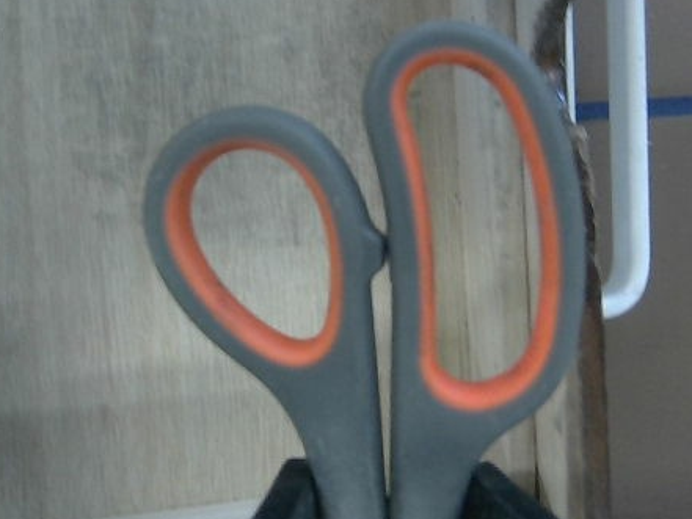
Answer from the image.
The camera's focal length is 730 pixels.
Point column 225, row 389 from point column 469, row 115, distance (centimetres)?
13.5 centimeters
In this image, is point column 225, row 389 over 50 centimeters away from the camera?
No
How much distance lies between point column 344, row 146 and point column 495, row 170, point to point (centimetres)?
5.7 centimeters
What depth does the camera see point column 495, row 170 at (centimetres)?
24.8 centimeters
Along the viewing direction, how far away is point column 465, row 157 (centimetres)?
27.0 centimeters
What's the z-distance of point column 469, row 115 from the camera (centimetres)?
26.2 centimeters
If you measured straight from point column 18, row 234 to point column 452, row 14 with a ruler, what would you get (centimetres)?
17.6 centimeters
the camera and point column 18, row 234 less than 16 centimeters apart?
No
